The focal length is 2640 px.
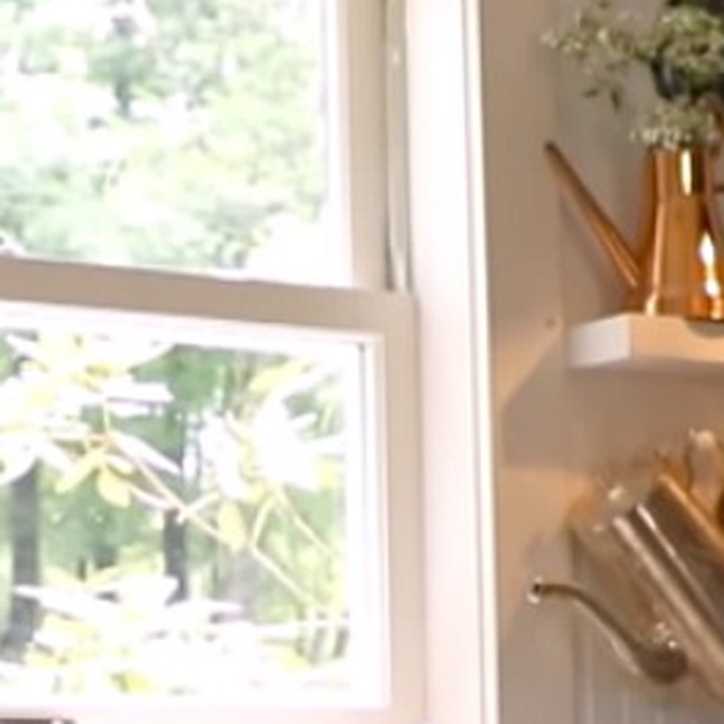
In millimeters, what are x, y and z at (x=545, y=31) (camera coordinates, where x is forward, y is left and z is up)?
(2421, -166, 300)

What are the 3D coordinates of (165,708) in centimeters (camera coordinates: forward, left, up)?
(228, 17, -30)

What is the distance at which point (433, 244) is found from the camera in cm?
243

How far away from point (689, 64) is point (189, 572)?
0.63 meters

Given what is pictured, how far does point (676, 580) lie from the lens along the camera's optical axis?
2270 millimetres

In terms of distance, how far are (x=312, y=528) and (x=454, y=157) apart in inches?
14.2

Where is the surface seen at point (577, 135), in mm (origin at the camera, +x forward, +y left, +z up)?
(2439, -198, 208)

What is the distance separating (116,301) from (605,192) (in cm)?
48

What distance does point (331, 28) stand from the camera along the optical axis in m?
2.50

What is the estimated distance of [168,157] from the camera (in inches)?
94.8

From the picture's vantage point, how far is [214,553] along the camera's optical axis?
2.36 m

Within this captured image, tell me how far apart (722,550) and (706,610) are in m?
0.05

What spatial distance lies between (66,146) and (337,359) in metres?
0.31

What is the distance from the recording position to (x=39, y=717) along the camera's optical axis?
87.2 inches

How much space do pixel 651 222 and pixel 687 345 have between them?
0.13 metres

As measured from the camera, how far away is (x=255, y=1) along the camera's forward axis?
2.48 meters

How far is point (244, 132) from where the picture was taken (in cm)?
245

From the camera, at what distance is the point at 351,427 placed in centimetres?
243
